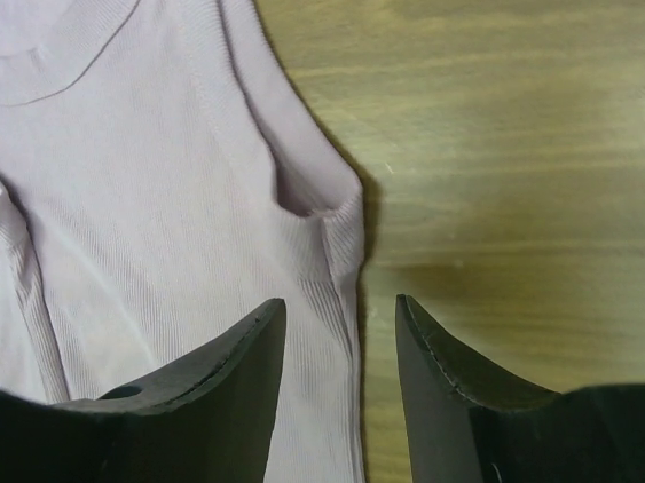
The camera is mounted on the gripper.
Someone who gets it wrong says the ribbed neckline seen at [36, 73] is on which side of the gripper in the camera view, left or right?
Right

After a pan to centre the ribbed pink fabric seen at [167, 192] that stops halfway, on which side of centre does the ribbed pink fabric seen at [167, 192] remain, right or left?
Left

Where would the ribbed pink fabric seen at [167, 192] land, top or bottom, once the image is given a quarter-turn counterclockwise?
Bottom

